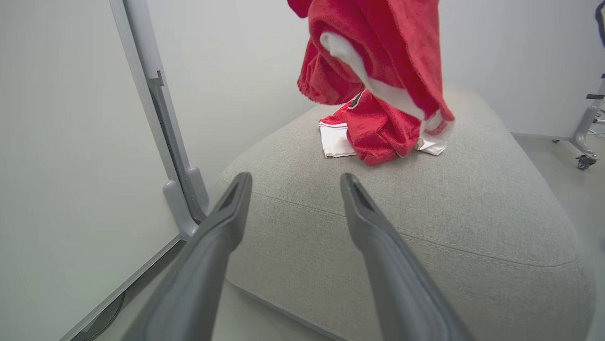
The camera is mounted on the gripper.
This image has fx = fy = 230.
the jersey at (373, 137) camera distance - 0.347 m.
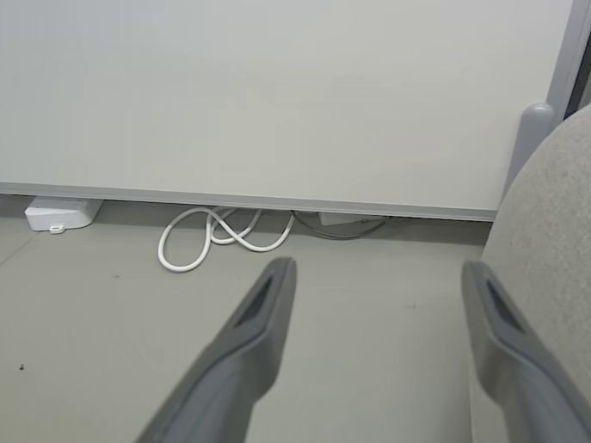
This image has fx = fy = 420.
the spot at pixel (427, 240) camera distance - 0.667 m.
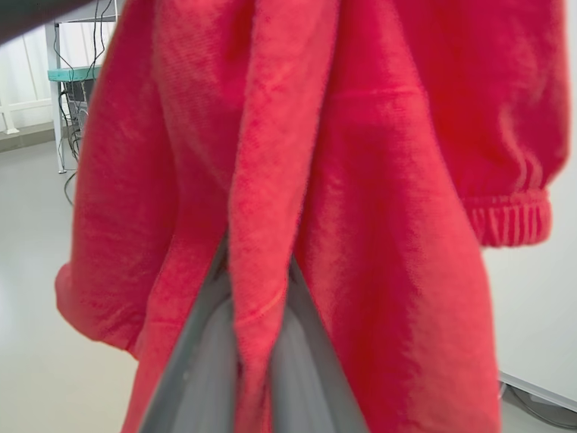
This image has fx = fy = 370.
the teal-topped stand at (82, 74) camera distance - 1.514 m.
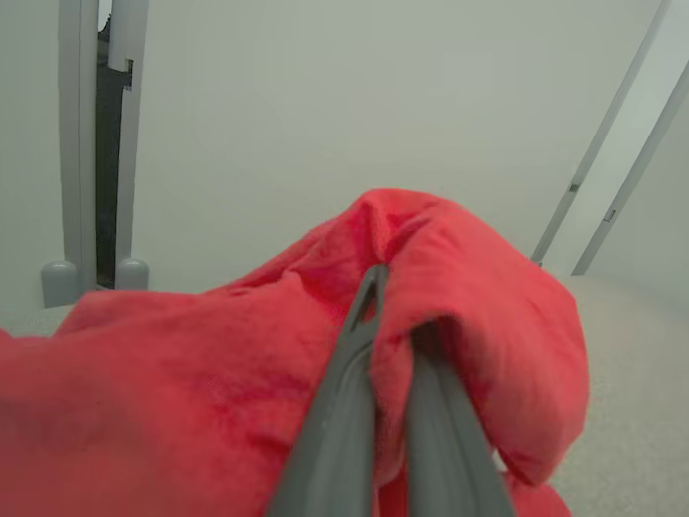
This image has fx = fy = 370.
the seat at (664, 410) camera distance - 0.307 m.
